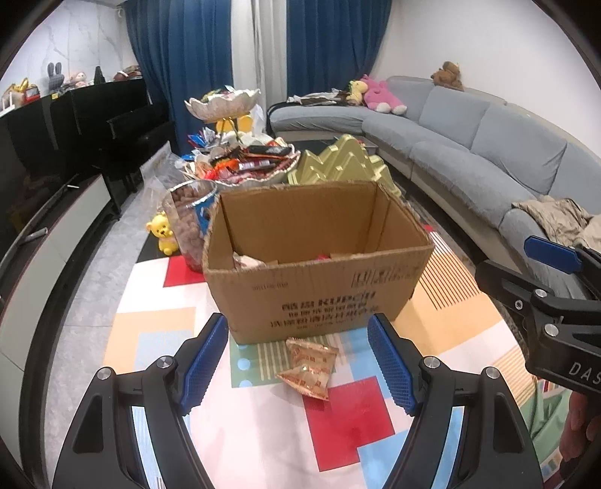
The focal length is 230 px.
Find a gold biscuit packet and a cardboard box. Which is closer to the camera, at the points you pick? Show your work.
Gold biscuit packet: pixel (311, 369), depth ≈ 23.4 cm
Cardboard box: pixel (355, 223), depth ≈ 35.9 cm
Depths: 23.4 < 35.9
Answer: gold biscuit packet
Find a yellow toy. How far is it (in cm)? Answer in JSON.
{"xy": [159, 226], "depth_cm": 39.8}
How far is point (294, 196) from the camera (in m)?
0.315
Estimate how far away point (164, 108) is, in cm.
178.6
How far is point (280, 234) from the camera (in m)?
0.353
